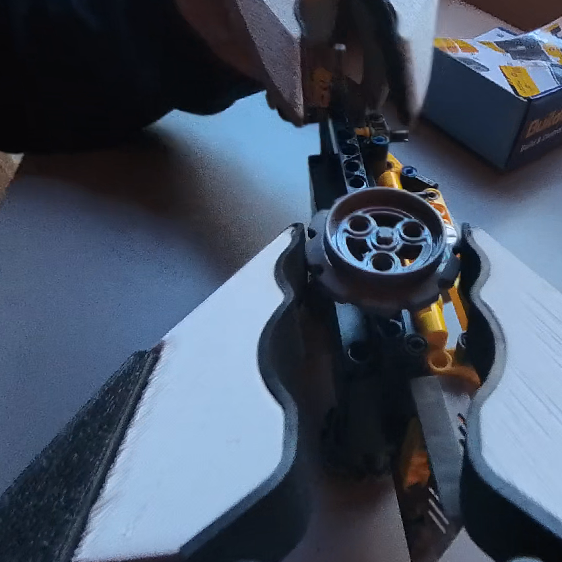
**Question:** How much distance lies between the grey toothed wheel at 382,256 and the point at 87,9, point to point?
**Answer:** ~27.0cm

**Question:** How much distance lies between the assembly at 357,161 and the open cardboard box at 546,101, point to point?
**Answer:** ~21.4cm

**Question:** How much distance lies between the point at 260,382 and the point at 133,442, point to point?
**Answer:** ~2.0cm

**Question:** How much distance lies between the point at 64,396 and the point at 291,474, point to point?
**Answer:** ~20.8cm

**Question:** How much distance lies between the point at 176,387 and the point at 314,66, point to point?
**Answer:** ~15.9cm

